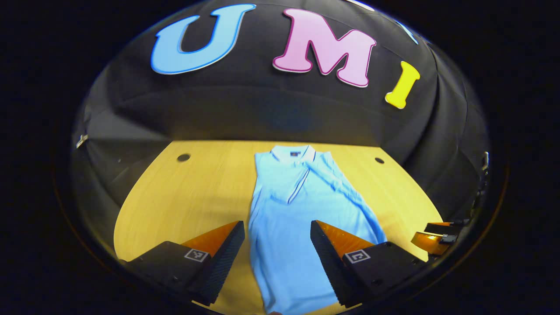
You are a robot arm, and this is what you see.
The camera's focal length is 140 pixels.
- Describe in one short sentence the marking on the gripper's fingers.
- Each black finger has a small white square outline with a symbol inside it.
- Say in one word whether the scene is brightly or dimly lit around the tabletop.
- Brightly
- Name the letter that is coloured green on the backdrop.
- None of the fully visible letters is green; they are blue, pink and yellow.
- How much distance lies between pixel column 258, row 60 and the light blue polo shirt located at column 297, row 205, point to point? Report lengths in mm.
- Close to 447mm.
